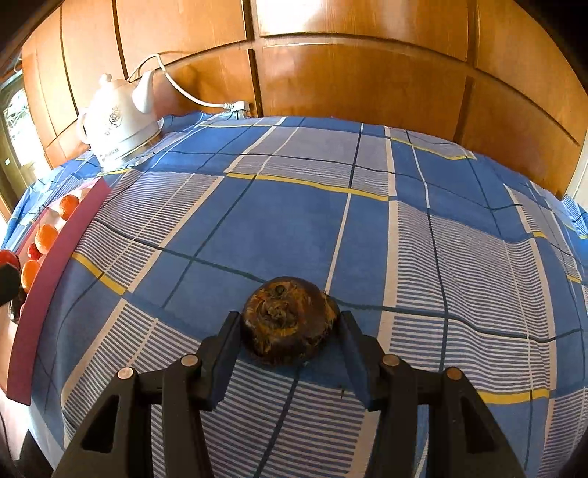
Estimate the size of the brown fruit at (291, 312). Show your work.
Physical size ≈ 4.4 cm
Endpoints: (257, 355), (314, 284)
Size in the image = sqrt((314 - 257)^2 + (355 - 284)^2) = 91 px
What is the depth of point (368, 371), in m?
0.07
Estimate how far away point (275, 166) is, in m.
0.23
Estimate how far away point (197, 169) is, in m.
0.24
